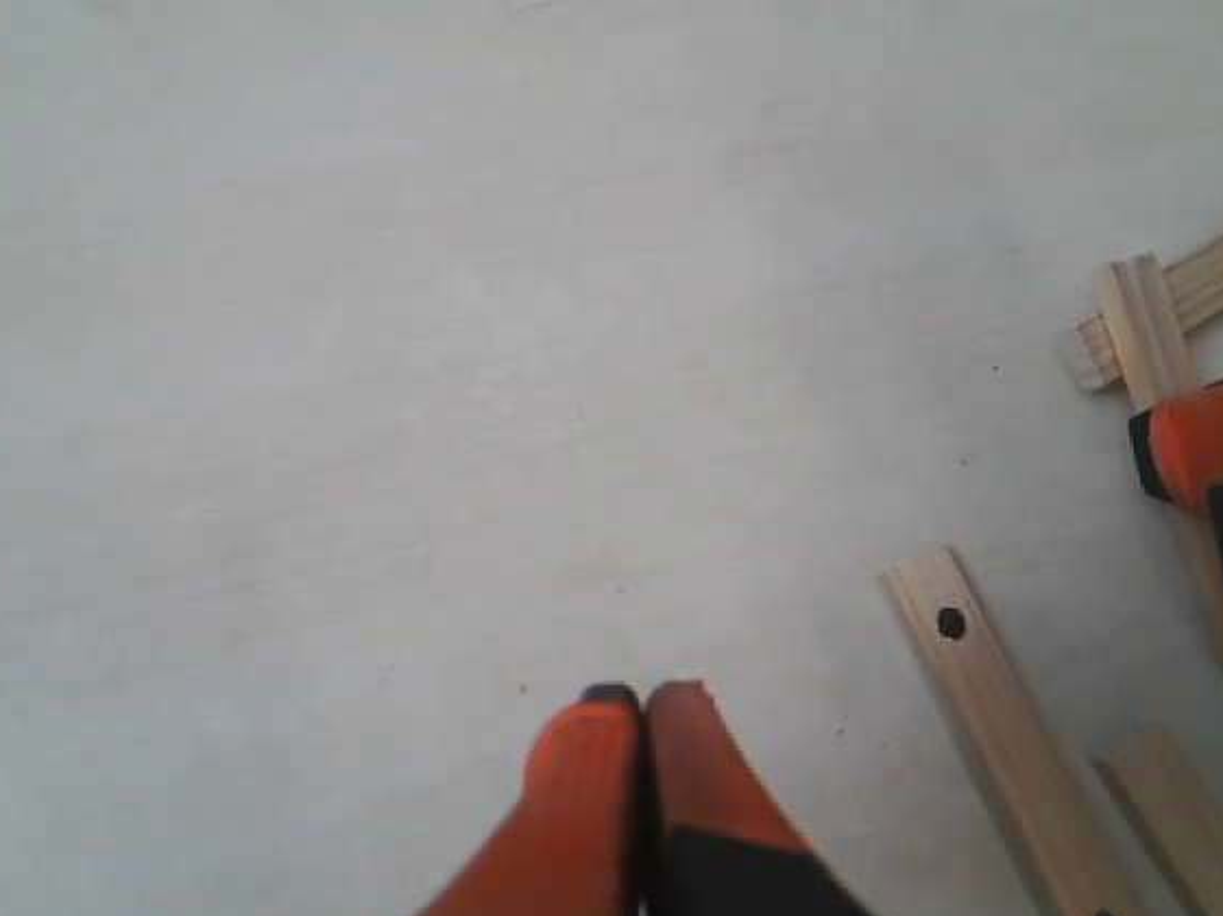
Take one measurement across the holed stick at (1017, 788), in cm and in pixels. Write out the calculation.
Real size: about 2.4 cm
Edges: (985, 805), (1071, 761)
Size in the image = sqrt((1071 - 985)^2 + (805 - 761)^2) = 97 px
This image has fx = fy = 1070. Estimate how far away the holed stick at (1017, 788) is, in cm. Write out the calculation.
Distance from the camera = focal length * real size / size in the image = 1070 * 2.4 / 97 = 26.5 cm
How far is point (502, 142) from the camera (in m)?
0.29
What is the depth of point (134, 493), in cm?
23.6
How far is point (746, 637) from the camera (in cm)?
25.6
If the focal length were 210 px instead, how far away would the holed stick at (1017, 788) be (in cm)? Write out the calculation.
Distance from the camera = focal length * real size / size in the image = 210 * 2.4 / 97 = 5.2 cm
